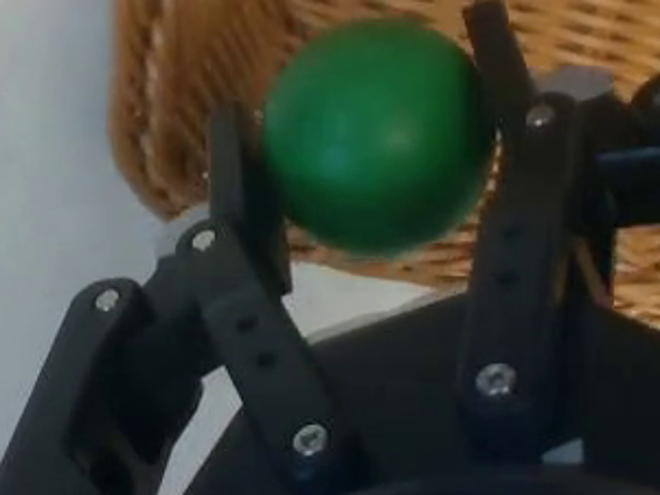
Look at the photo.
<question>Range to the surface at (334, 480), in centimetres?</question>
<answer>About 13.5 centimetres.</answer>
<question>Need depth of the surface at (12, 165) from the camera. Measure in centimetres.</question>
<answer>It's roughly 37.6 centimetres from the lens.</answer>
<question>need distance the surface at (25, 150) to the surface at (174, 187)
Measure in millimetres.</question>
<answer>Looks like 84 millimetres.</answer>
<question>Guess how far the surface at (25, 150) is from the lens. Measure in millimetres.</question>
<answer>Depth: 373 millimetres.</answer>
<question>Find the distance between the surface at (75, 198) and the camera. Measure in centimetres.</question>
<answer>It's roughly 38.2 centimetres from the lens.</answer>
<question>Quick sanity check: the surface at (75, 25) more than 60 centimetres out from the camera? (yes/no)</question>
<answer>no</answer>
